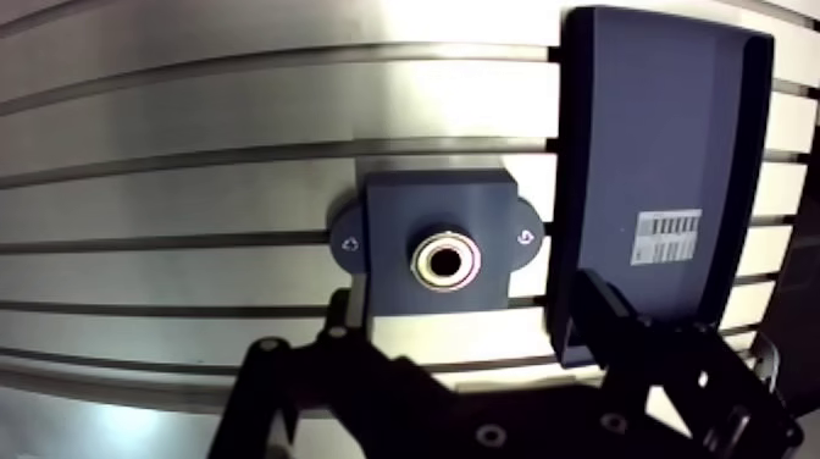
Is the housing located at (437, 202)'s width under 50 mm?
no

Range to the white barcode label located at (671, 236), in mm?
about 259 mm

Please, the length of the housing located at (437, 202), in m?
about 0.119 m

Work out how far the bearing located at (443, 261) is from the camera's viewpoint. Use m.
about 0.237 m

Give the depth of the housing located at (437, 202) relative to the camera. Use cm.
about 22.7 cm

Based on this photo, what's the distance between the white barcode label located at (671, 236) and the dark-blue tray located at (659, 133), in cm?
about 6.9 cm

